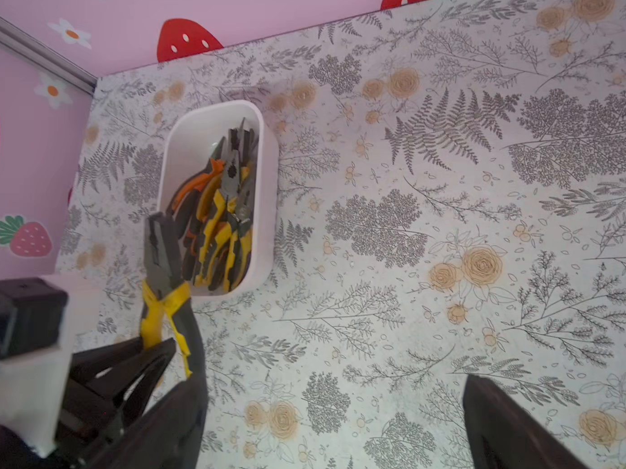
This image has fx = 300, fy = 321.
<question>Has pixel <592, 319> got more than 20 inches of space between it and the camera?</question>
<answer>No</answer>
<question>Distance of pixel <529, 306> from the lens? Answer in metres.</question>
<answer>0.308 metres</answer>
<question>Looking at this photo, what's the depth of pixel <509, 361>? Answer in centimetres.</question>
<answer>30.7 centimetres</answer>
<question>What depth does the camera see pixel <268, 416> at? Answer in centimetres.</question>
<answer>40.0 centimetres</answer>
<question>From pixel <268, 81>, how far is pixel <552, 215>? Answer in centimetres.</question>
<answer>43.7 centimetres</answer>
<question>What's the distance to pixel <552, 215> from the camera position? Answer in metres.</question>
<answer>0.312 metres</answer>
